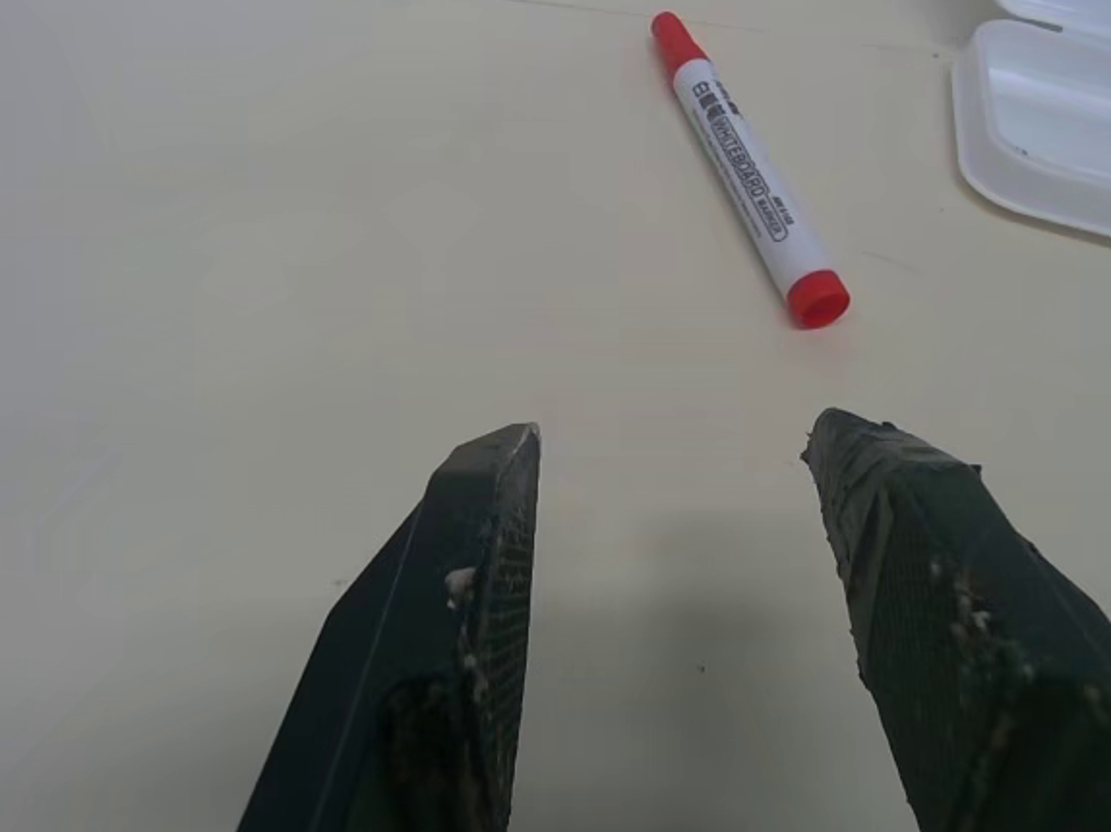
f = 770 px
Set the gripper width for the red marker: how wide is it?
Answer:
1.3cm
